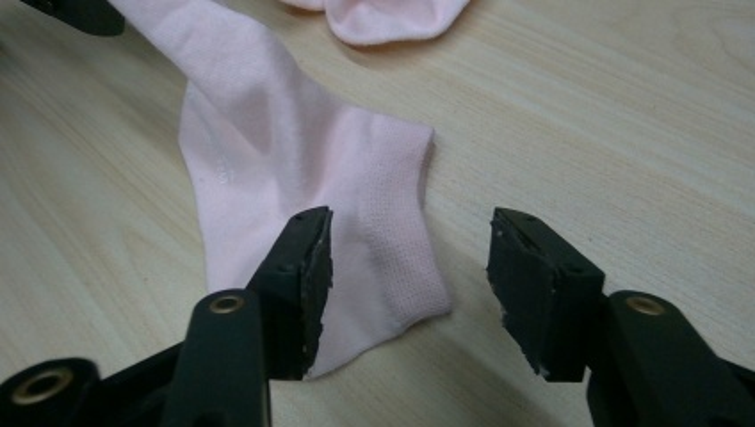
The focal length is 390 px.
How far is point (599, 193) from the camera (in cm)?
12.3
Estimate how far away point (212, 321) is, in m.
0.062
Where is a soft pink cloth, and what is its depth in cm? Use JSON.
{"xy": [289, 152], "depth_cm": 13.3}
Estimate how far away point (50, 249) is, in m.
0.148
